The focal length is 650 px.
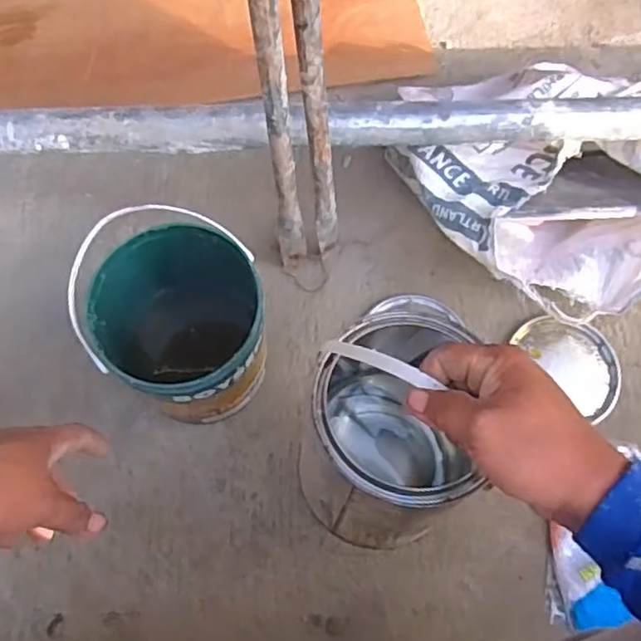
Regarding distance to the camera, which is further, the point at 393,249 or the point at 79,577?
the point at 393,249

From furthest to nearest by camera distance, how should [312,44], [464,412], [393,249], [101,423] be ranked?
[393,249]
[101,423]
[312,44]
[464,412]

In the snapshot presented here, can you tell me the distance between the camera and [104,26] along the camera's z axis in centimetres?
97.6

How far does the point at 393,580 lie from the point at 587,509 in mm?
455

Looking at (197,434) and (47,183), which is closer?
(197,434)

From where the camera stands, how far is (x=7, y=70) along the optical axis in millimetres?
953

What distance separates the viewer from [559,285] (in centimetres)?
82.2

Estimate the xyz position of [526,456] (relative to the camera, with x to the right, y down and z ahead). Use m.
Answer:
(0.112, 0.074, 0.354)

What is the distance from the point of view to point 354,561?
75.6 cm

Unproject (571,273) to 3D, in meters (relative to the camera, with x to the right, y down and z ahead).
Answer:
(0.324, -0.061, 0.836)

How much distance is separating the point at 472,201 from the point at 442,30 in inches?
15.49

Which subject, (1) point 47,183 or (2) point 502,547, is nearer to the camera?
(2) point 502,547

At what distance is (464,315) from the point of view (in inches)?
34.24

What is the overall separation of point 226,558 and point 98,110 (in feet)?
1.70

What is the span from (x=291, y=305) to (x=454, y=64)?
1.527ft

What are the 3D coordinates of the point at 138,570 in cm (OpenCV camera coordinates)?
(-20.9, 28.6, 74.3)

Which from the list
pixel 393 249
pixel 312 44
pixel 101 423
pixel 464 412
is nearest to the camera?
pixel 464 412

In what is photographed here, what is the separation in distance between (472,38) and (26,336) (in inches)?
30.75

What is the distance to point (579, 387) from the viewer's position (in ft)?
2.74

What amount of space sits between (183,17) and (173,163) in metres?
0.26

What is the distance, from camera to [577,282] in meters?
0.83

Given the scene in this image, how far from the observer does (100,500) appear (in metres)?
0.76

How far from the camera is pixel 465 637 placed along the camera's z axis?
2.396 ft
